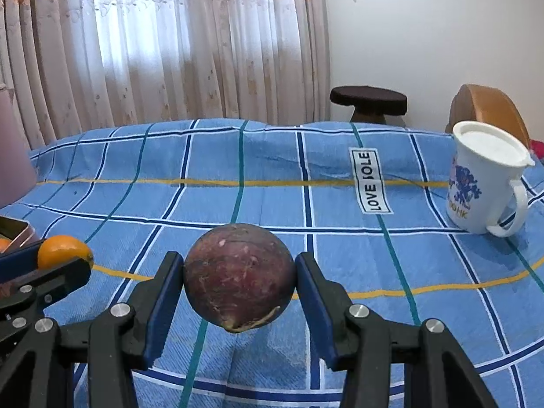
<question>width of the purple fruit at (x=237, y=271)?</question>
<answer>approximately 1.8 inches</answer>
<question>Distance from camera: which is greater, the orange fruit at (x=59, y=249) or the purple fruit at (x=237, y=271)?</question>
<answer>the orange fruit</answer>
<question>Can you tell how far the dark stool at (x=371, y=102) is from the camera?</question>
<answer>approximately 64.7 inches</answer>
